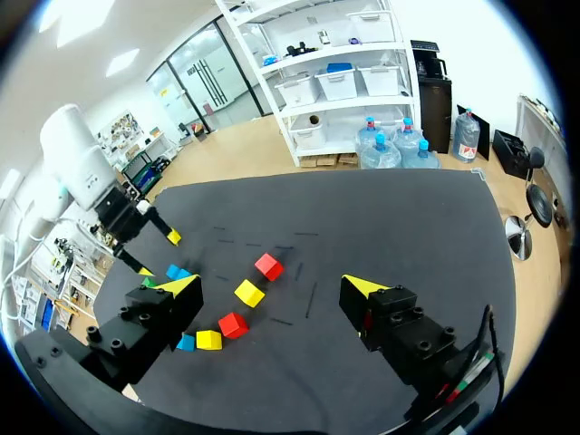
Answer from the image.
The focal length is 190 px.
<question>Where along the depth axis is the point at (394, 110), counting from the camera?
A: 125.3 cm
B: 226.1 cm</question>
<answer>A</answer>
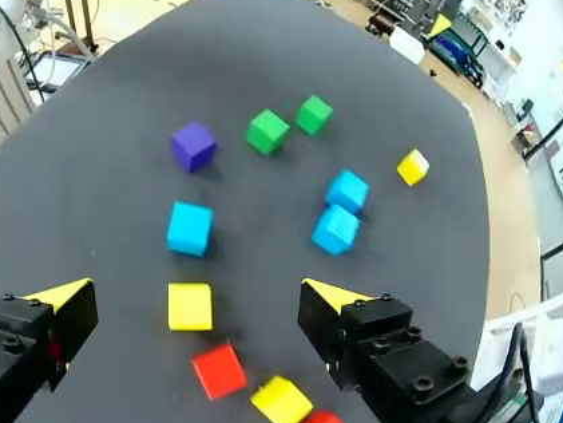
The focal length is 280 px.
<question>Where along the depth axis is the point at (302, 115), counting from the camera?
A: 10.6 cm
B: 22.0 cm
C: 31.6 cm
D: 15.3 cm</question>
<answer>C</answer>
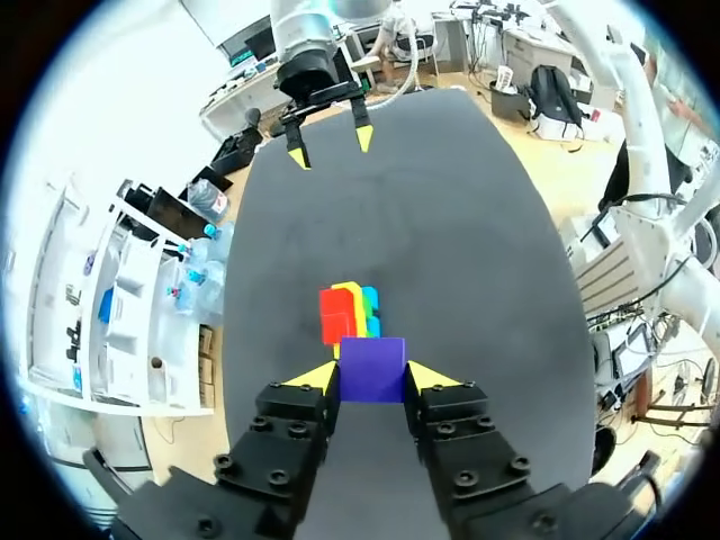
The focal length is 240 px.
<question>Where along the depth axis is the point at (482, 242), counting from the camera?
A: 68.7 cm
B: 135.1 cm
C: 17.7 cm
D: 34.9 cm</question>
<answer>D</answer>
